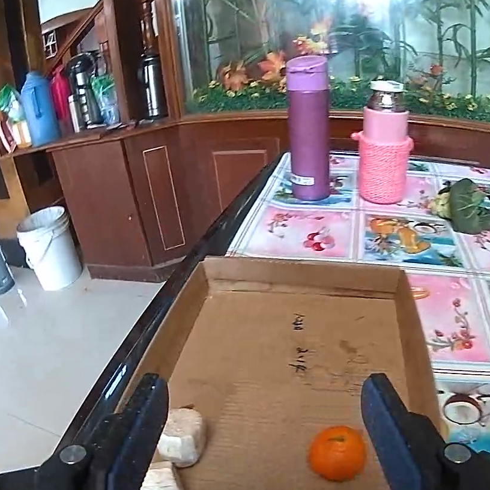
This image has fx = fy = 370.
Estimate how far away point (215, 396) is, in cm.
27.6
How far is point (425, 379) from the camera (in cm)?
24.2
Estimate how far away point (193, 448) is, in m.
0.214
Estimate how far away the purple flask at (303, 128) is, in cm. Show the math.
Physical size: about 6.0 cm
Edges: (288, 129), (329, 127)
Size in the image = sqrt((329 - 288)^2 + (129 - 127)^2) = 41 px
Distance = focal length * physical size / size in the image = 370 * 6.0 / 41 = 54.1 cm
